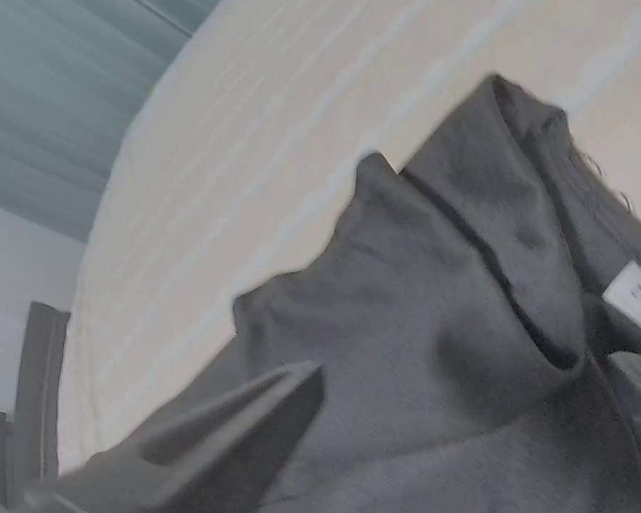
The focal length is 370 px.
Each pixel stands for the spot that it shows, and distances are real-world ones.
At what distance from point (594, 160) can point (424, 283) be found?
0.266 feet

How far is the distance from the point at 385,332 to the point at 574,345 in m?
0.077

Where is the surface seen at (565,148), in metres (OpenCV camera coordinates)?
(0.089, -0.038, 0.113)

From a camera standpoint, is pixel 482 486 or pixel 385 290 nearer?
pixel 482 486

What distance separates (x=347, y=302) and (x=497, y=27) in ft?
0.528

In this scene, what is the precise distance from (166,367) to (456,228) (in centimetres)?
32.3

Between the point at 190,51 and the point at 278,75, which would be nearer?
the point at 278,75

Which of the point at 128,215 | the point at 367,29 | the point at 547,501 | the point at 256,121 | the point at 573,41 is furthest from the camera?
the point at 128,215

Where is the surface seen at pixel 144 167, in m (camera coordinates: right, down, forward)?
(-0.371, -0.165, 0.773)

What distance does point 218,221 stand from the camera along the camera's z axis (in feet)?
1.151

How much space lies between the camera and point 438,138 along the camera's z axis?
148mm

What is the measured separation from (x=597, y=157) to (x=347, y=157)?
148 mm

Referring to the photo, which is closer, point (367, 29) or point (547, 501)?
point (547, 501)

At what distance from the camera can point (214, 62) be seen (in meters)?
0.639

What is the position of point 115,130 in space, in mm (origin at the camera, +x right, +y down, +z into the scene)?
(-1037, -551, 1769)

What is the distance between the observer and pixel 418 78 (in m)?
0.194

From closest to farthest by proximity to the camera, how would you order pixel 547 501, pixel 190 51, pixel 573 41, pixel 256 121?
1. pixel 547 501
2. pixel 573 41
3. pixel 256 121
4. pixel 190 51

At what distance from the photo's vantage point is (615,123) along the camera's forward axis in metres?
0.102

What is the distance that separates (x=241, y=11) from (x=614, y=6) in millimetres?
765

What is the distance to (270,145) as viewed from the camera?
1.035 feet

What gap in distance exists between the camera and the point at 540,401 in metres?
0.097

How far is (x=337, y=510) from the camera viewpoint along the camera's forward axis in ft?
0.489

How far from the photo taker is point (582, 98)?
0.373 ft
